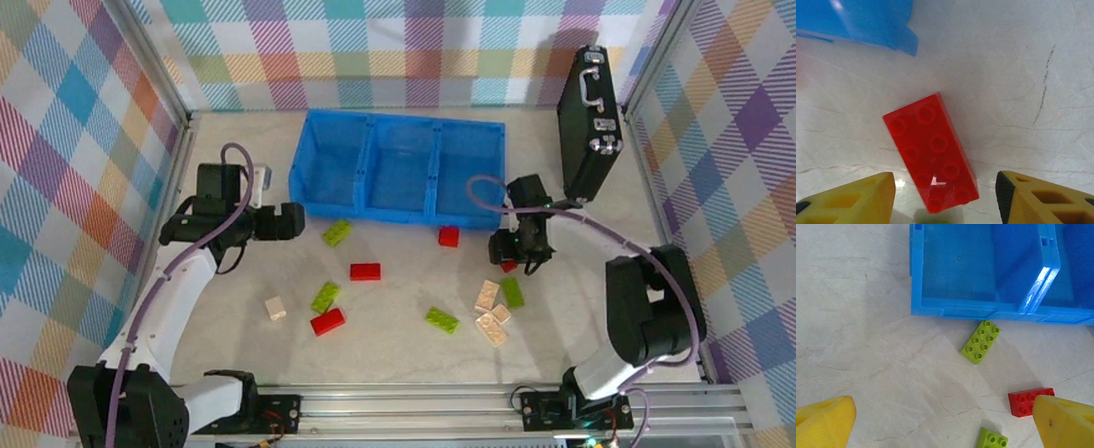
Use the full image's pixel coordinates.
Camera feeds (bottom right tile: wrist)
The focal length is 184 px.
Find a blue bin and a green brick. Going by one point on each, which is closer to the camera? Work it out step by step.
Blue bin: at (959, 309), depth ≈ 23.3 cm
Green brick: at (981, 342), depth ≈ 26.5 cm
Comparison: 23.3 < 26.5
Closer to the camera: blue bin
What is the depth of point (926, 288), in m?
0.286
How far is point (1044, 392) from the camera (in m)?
0.264
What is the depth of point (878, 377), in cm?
24.9
